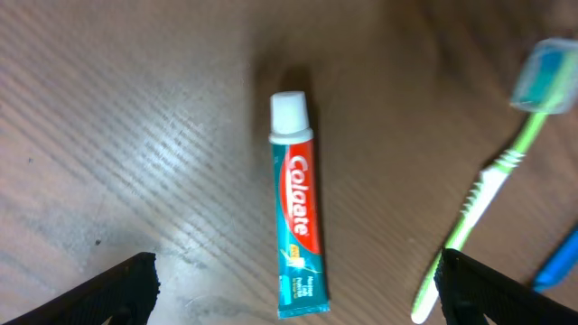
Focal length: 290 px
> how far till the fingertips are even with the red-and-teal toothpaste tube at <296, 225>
roughly 5.7 cm
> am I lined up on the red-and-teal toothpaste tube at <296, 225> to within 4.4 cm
yes
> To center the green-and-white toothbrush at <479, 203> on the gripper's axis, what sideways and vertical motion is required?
right 11.6 cm; down 2.9 cm
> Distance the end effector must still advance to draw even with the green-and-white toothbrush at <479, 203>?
roughly 8.0 cm
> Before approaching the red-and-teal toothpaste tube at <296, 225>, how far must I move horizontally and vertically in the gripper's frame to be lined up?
right 0.4 cm; down 2.8 cm
